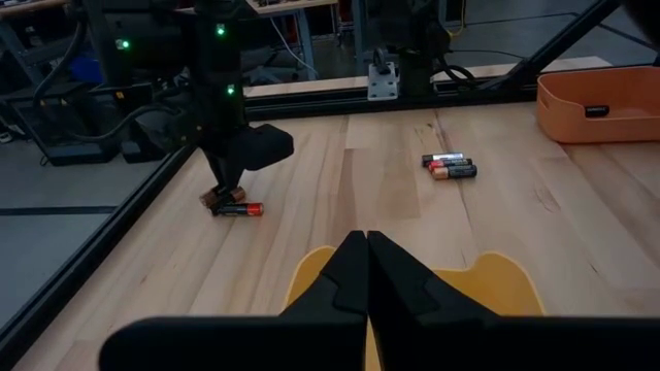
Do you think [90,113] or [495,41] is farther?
[495,41]

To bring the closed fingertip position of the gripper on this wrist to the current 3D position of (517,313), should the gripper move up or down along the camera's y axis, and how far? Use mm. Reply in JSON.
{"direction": "down", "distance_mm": 63}

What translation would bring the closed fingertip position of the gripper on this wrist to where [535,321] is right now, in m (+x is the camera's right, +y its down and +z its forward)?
(0.012, -0.005, -0.074)

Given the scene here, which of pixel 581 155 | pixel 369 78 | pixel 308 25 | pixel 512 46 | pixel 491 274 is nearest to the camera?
pixel 491 274

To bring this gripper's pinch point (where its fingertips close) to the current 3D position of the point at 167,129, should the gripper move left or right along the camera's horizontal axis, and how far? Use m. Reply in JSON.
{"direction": "left", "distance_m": 0.165}

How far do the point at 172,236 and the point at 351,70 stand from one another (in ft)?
9.395

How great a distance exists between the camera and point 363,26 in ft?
8.393

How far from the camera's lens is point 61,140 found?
95.42 inches

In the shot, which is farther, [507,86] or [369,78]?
[369,78]

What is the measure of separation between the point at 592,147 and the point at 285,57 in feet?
10.281

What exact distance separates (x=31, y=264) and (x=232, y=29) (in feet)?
6.485

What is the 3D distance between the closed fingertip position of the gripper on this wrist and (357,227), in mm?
244

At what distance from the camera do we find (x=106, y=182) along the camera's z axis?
2180mm

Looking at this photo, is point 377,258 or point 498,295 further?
point 498,295

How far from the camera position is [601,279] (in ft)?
0.874

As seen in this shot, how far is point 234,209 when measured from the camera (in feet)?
1.274

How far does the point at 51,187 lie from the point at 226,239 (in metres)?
2.599

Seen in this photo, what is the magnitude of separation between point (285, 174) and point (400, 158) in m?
0.157

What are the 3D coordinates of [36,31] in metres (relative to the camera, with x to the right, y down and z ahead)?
(-2.901, -1.543, 3.247)

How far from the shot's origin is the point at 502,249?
0.303 metres

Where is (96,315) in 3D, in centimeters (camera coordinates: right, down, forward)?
(-21.7, 11.7, 30.3)

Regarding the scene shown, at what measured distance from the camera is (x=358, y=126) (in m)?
0.540

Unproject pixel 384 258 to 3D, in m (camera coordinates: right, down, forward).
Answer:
(0.013, 0.017, 0.083)

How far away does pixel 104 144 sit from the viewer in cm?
242.8

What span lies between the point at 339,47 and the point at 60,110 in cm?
250.1

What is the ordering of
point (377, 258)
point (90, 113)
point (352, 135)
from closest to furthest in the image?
point (377, 258) → point (352, 135) → point (90, 113)

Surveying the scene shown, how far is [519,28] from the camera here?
3.411 m
